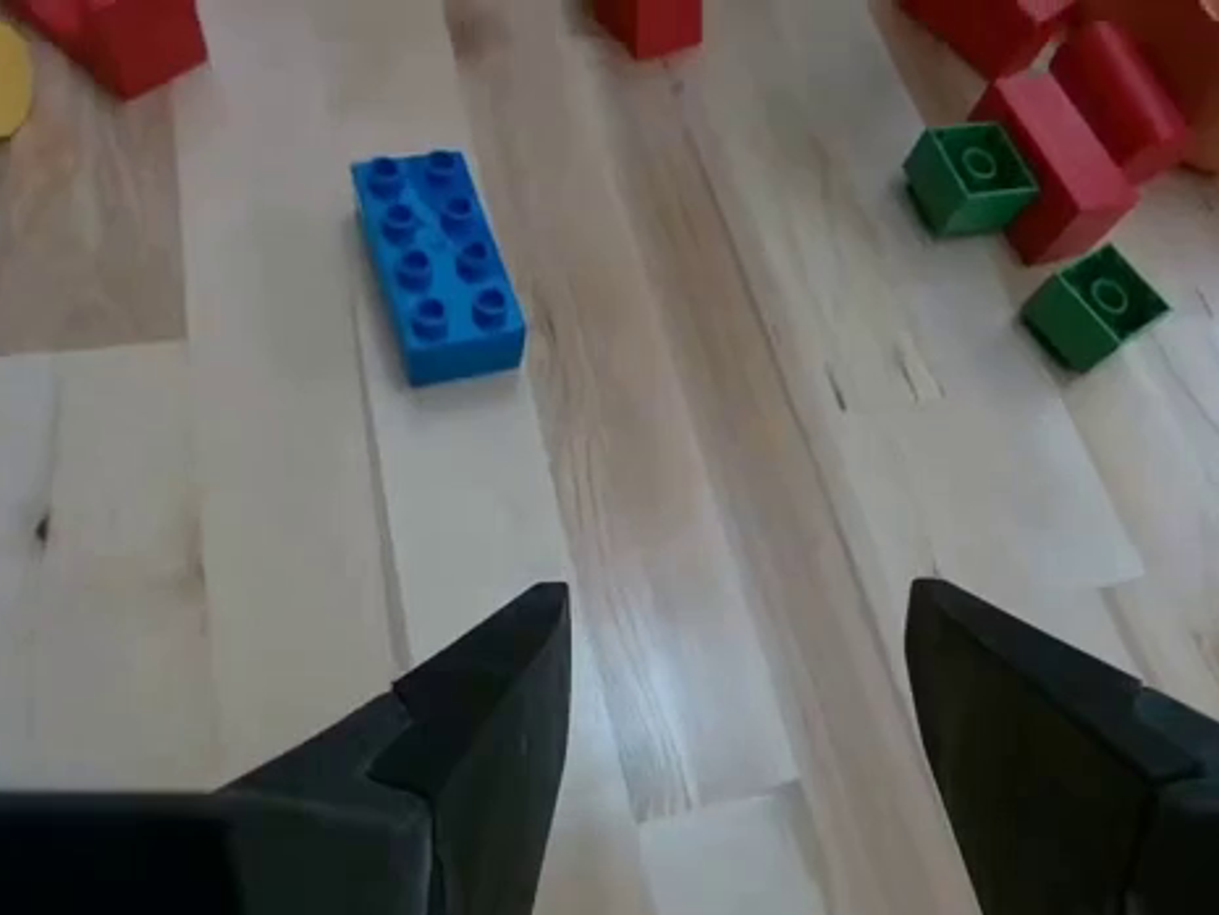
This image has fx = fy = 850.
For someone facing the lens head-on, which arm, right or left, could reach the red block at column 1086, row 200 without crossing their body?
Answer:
left
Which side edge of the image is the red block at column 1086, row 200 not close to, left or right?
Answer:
left
